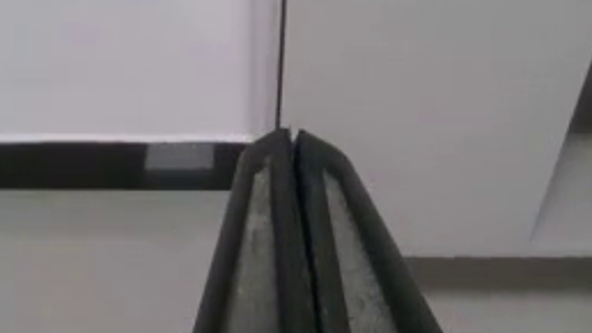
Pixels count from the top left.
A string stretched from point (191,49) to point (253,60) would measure 6.4 cm.
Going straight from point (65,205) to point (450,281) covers 42.0 cm.
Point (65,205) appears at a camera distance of 81.9 cm.
